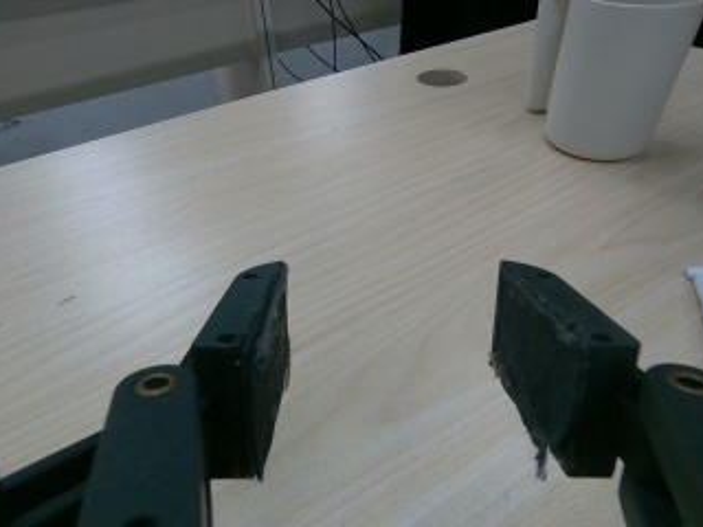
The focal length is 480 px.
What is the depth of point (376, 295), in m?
0.241
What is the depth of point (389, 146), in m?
0.363
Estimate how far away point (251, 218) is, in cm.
30.0
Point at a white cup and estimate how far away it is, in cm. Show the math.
Pixel: (627, 38)
Endpoints: (557, 59), (673, 85)
Span in the image = sqrt((673 - 557)^2 + (85 - 59)^2) = 119 px
Actual span: about 7.1 cm
Distance from the camera = focal length * actual span / span in the image = 480 * 7.1 / 119 = 28.6 cm
